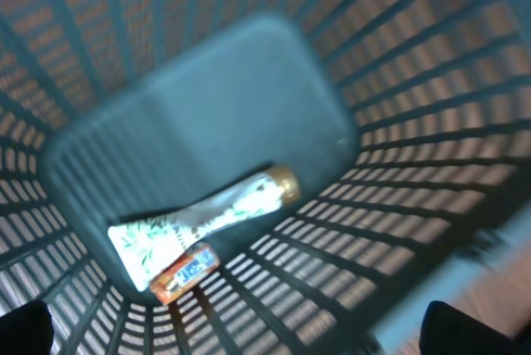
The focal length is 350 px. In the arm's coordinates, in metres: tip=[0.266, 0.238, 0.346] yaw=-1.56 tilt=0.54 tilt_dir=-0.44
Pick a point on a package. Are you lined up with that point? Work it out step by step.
Package: at (196, 264)
Spot straight below the gripper: (161, 235)
Offset right in the picture ≈ 0.037 m
Offset up in the picture ≈ -0.030 m
Picture right, in the arm's axes = (cos(yaw), sin(yaw)) = (cos(-1.56), sin(-1.56)) = (0.011, -1.000)
Picture up, in the arm's axes = (-sin(yaw), cos(yaw)) = (1.000, 0.011)
Move = offset right × picture right + offset up × picture up = 0.037 × (0.011, -1.000) + (-0.030) × (1.000, 0.011) = (-0.030, -0.037) m
Goal = tip + move = (0.266, 0.238) + (-0.030, -0.037) = (0.236, 0.201) m
Distance to move = √((-0.030)² + (-0.037)²) = 0.048 m
Lined up (within 0.02 m)? 0.048 ≥ 0.02, so no
